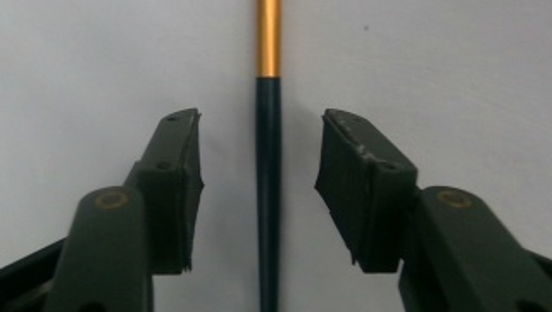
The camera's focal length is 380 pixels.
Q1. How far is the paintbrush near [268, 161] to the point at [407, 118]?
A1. 4.5 centimetres.

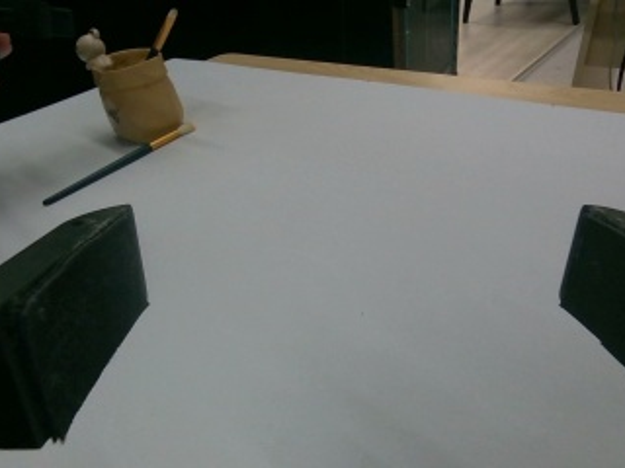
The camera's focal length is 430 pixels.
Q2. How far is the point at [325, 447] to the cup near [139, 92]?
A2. 37.4 centimetres.

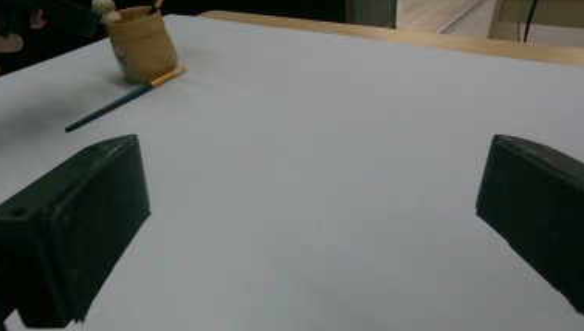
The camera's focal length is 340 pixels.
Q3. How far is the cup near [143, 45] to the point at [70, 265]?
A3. 40.2 centimetres.

